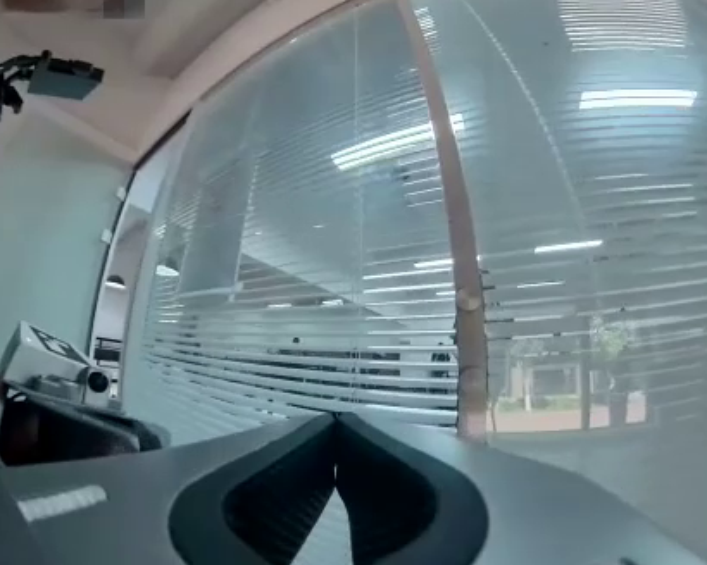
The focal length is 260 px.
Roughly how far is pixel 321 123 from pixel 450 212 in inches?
17.72

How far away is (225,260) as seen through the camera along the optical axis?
24.82 inches

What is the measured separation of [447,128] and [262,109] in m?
0.682

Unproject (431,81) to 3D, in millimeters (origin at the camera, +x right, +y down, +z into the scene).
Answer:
(162, -406, 444)

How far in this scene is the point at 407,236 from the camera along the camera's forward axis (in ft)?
1.349

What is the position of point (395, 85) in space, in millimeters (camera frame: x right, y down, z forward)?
(100, -451, 513)

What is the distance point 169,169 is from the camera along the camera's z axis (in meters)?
0.987

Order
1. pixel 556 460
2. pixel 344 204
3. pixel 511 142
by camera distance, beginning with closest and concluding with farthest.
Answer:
pixel 556 460 → pixel 511 142 → pixel 344 204

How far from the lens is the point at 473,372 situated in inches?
11.35

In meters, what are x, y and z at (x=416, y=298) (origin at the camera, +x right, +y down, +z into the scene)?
(0.092, 0.024, 0.376)

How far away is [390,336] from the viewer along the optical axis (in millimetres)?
383

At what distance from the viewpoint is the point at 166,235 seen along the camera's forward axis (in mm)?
842

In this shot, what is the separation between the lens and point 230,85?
992 millimetres

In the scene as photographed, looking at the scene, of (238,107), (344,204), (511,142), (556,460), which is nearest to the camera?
(556,460)

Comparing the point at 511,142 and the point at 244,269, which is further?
the point at 244,269

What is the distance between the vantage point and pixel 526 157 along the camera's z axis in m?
0.335

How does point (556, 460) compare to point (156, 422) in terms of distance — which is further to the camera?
point (156, 422)

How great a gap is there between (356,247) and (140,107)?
2498 millimetres

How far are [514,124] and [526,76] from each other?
0.470 feet

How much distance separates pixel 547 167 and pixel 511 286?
0.633ft

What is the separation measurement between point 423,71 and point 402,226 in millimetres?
361

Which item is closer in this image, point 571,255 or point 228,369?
point 571,255

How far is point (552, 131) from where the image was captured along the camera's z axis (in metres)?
0.324
